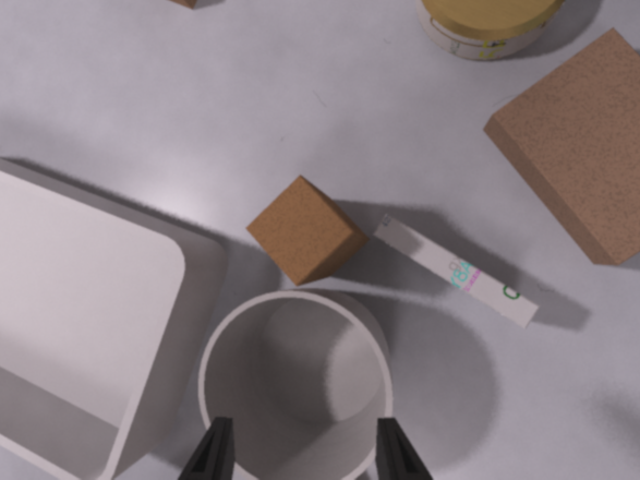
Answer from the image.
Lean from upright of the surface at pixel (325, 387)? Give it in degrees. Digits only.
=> 90
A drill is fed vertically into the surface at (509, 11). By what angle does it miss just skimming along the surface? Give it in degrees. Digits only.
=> 90
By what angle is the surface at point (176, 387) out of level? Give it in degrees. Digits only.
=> 90
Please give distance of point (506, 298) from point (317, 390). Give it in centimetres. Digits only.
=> 13
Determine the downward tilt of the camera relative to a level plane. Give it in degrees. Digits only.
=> 80
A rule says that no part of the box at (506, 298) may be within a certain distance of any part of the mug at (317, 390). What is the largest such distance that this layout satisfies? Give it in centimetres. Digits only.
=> 4
